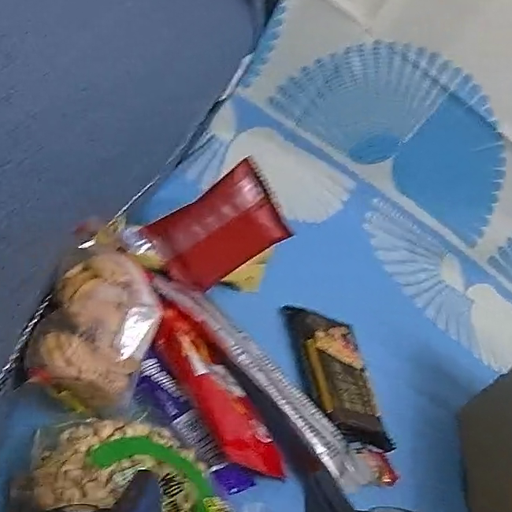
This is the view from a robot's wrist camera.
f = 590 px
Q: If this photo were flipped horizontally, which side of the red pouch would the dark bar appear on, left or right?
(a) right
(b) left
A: b
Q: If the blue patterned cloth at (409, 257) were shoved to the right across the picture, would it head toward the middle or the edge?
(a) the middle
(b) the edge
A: b
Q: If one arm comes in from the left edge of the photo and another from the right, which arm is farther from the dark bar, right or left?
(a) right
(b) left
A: b
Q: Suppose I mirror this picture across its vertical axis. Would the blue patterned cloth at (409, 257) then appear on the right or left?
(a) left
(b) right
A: a
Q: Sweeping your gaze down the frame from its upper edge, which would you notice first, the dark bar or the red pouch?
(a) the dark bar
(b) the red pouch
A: b
